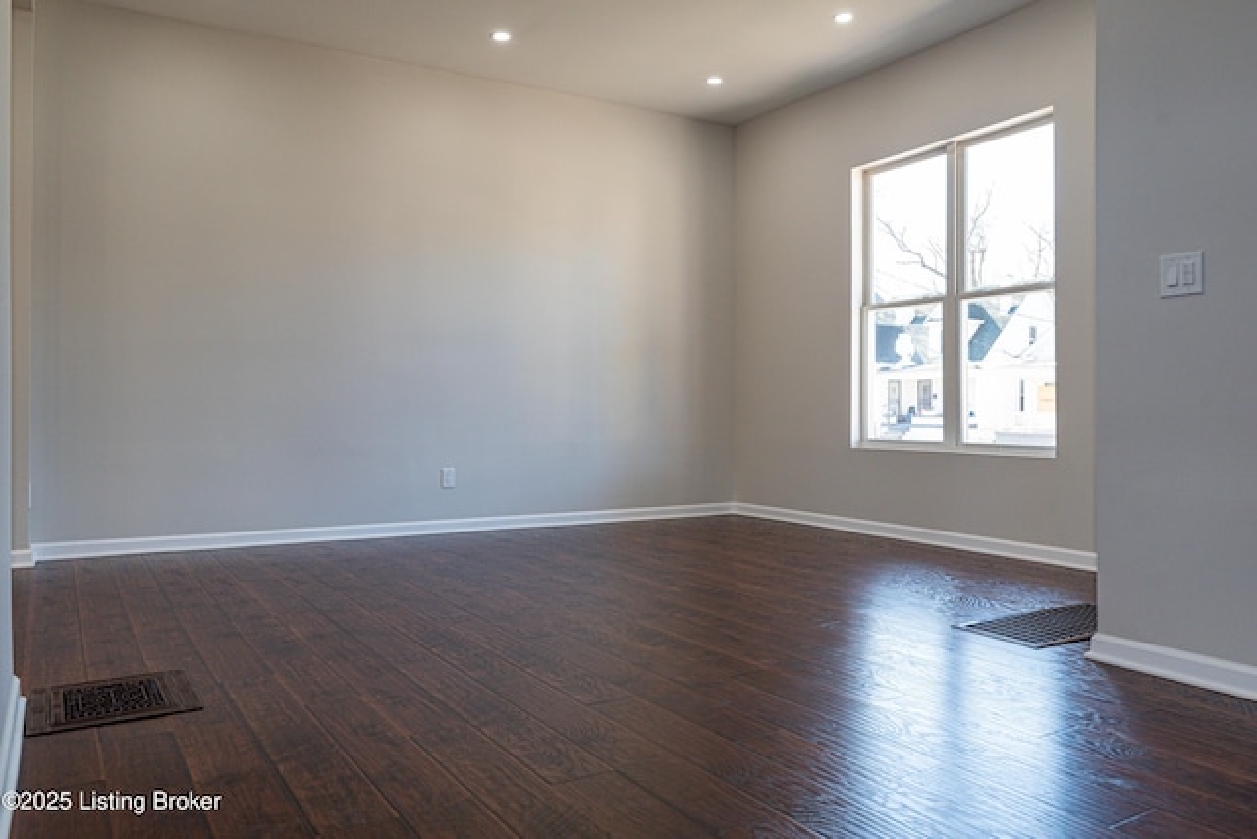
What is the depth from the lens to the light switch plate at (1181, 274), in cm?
255.1
